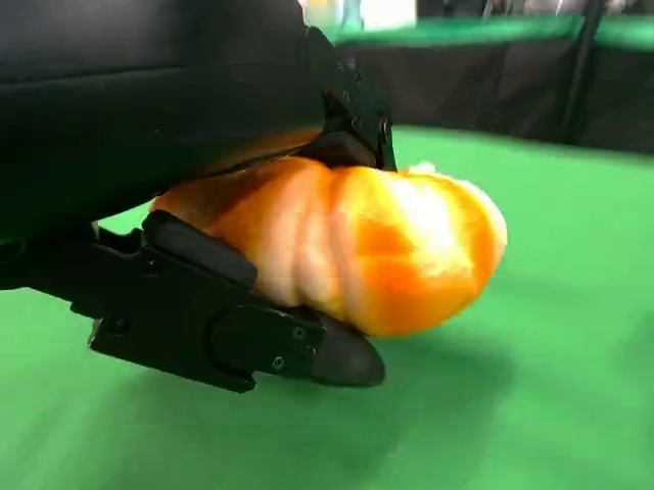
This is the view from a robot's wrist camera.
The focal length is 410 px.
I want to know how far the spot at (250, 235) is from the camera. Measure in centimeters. 10.1 centimeters
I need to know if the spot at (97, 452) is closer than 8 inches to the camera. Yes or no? yes
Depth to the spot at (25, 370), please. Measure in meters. 0.177 meters
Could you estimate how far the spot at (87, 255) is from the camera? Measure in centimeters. 7.6 centimeters
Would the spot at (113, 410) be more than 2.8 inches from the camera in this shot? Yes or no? yes
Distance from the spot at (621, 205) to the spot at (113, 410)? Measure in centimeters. 34.1 centimeters
